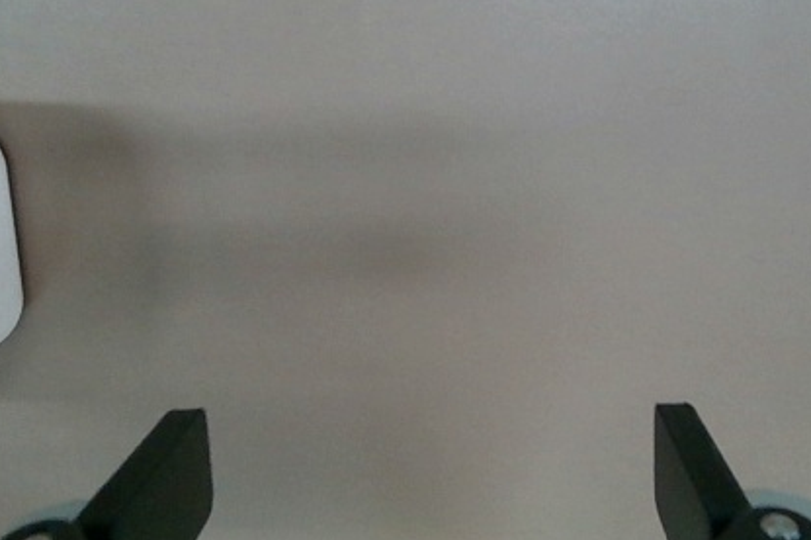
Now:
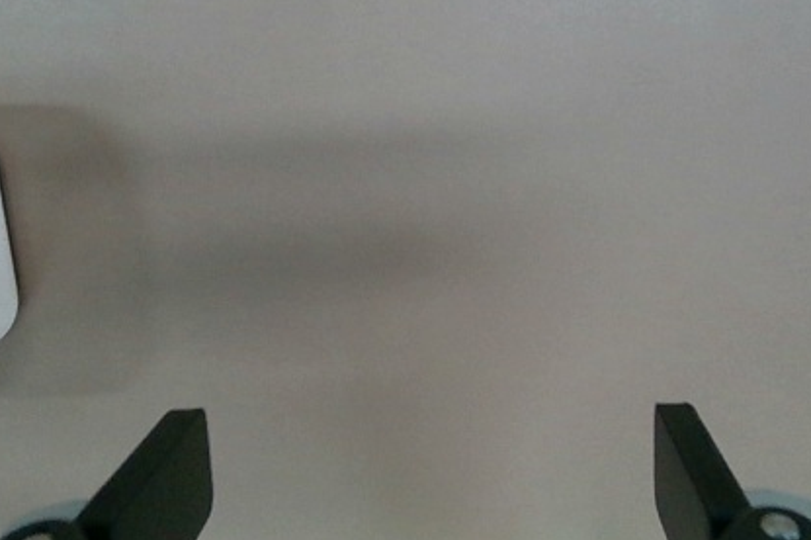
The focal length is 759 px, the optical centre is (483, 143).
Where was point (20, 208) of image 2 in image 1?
[29, 206]
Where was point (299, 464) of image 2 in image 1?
[304, 479]
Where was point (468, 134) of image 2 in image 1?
[492, 148]
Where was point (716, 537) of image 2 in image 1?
on the gripper
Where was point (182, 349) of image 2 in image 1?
[189, 356]
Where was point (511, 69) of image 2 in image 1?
[540, 84]
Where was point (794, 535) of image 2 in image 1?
on the gripper
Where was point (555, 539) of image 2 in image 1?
out of view
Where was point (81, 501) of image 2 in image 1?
on the gripper
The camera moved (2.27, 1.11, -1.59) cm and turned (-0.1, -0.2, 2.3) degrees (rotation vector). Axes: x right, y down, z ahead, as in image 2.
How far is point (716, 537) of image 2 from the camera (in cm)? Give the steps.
Match in image 1: it moves with the camera, so can't triangulate
Depth by eye ≈ 11.4 cm
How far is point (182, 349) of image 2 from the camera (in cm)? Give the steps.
Match in image 1: (189, 356)
Lens distortion: small
With the camera's turn undone = (189, 356) rotated by (0.1, 0.2, -2.3) degrees = (201, 366)
Parallax in x = 201 - 182 = 19 px
Pixels from centre = 201 - 483 = -282 px
Depth = (focal length × move right - pixels from centre × move ahead) / parallax = (759 × 2.27 - (-282) × (-1.59)) / 19 = (1722.93 - 448.38) / 19 = 1274.55 / 19 = 67.1 cm
